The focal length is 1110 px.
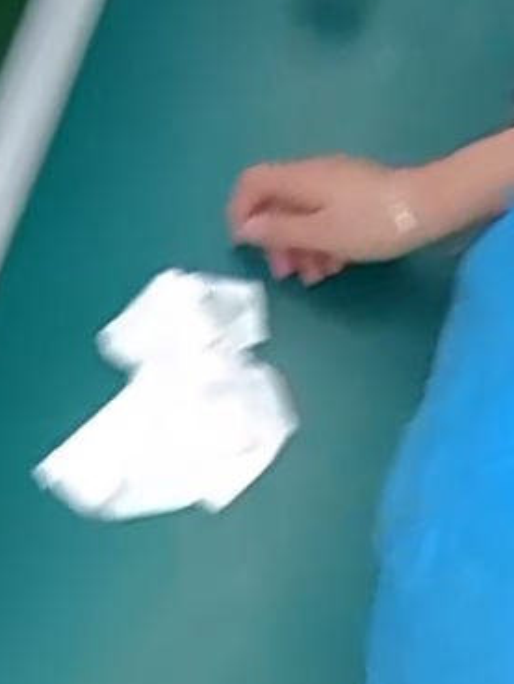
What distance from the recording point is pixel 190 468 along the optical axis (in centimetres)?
66.2

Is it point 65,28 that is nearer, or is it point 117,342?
point 117,342

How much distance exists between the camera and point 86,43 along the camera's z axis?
78.0 centimetres

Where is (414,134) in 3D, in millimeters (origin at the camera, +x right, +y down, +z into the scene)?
(119, -156, 821)

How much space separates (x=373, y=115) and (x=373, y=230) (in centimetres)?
21.5

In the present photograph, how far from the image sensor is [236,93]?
33.98 inches

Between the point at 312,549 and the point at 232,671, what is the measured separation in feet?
0.311

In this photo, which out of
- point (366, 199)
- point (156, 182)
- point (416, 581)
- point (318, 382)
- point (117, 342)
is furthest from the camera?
point (156, 182)

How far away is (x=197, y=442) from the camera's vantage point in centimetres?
66.6

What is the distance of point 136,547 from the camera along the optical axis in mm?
749

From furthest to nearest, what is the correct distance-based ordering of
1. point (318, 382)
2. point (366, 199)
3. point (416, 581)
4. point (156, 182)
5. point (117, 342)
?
point (156, 182) > point (318, 382) > point (117, 342) > point (366, 199) > point (416, 581)

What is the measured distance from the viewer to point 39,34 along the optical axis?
75.6 cm

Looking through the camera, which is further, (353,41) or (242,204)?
(353,41)

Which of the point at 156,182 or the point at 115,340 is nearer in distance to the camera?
the point at 115,340

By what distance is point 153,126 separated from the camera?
2.759 ft

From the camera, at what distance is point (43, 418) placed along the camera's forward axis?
2.429ft

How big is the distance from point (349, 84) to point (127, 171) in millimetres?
183

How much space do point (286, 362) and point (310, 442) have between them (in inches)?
2.71

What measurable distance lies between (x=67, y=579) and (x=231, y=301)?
0.209 meters

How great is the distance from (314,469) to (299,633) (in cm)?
11.0

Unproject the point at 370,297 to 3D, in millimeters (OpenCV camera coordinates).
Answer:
(75, -30, 733)

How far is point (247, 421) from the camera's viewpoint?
26.28 inches

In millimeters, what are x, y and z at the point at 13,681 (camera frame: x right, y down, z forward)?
(-150, 208, 725)
